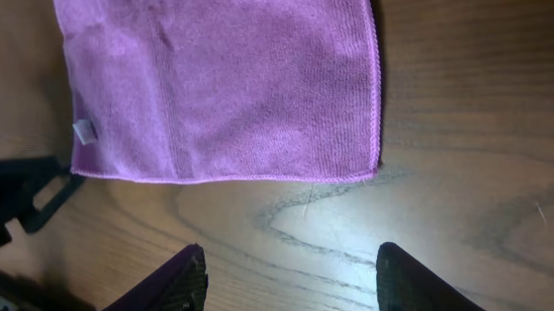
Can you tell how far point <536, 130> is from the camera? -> Roughly 14.6 centimeters.
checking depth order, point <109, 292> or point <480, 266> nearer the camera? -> Point <480, 266>.
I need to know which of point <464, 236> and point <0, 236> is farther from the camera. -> Point <0, 236>.
